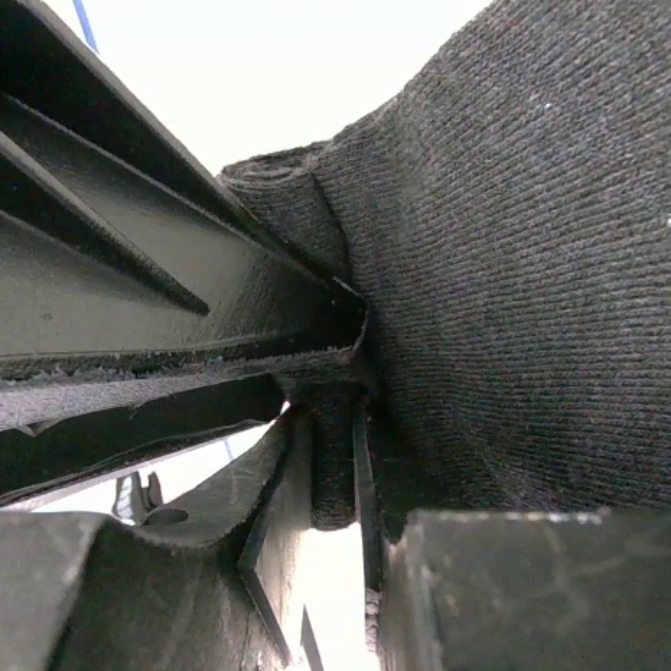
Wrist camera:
In this image, the dark sock fabric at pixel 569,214 sits on the gripper's right.
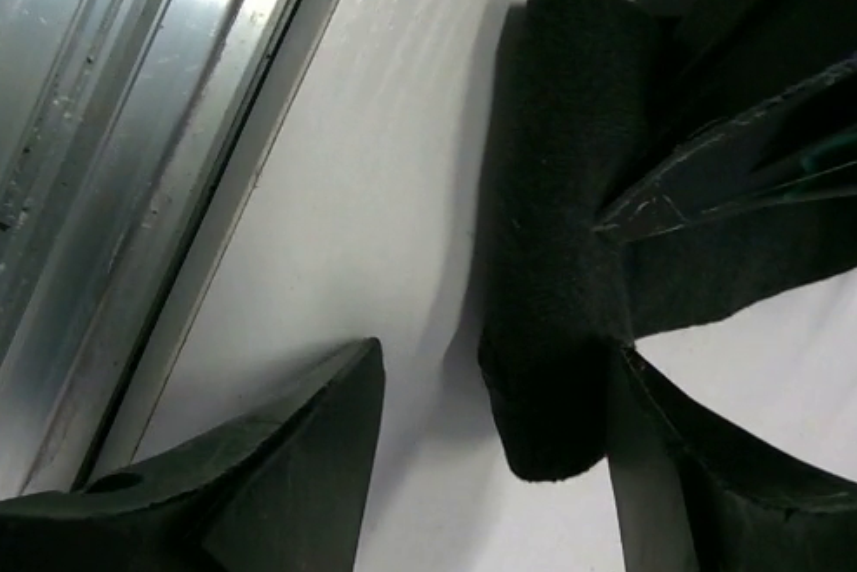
In this image, the dark sock fabric at pixel 571,294 sits on the gripper's right.
